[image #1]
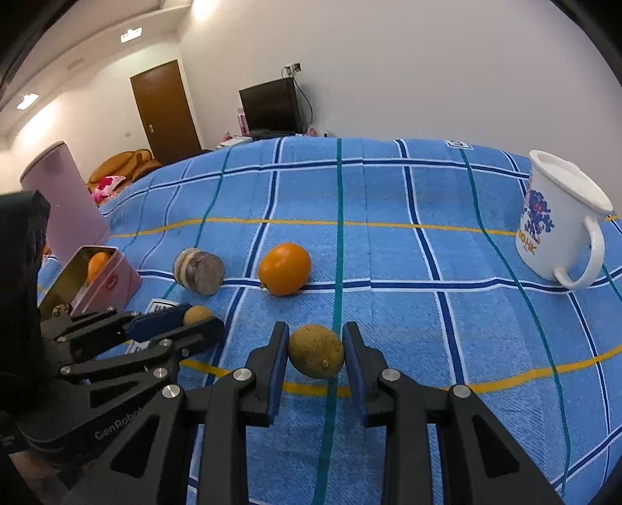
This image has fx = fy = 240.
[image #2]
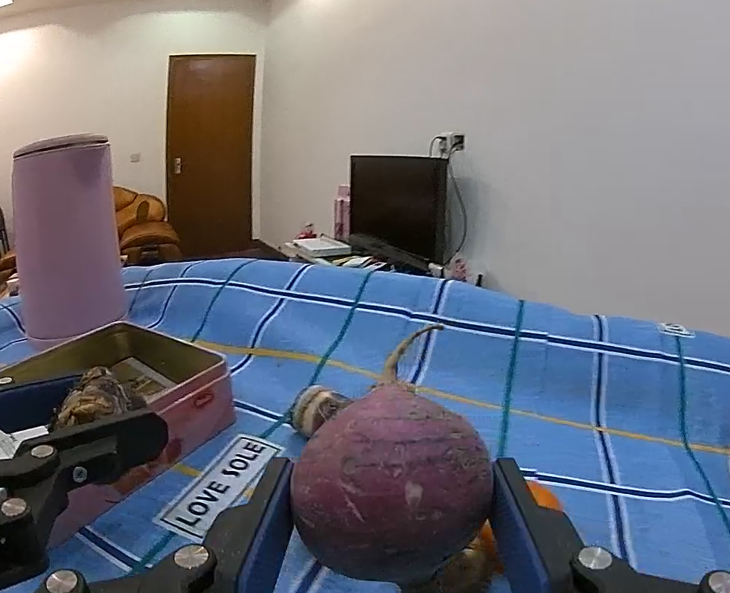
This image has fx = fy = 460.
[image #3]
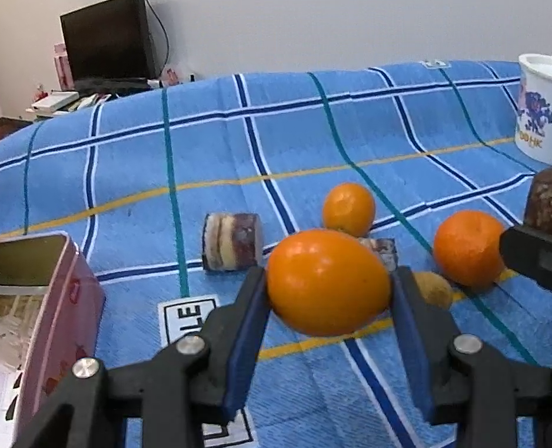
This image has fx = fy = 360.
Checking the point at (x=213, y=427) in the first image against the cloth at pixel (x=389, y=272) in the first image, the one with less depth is the point at (x=213, y=427) in the first image.
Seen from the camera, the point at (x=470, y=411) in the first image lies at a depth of 5 cm.
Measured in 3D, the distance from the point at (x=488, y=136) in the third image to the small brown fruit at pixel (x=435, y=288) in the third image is 26 cm.
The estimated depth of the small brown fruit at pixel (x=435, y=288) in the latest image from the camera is 16 cm.
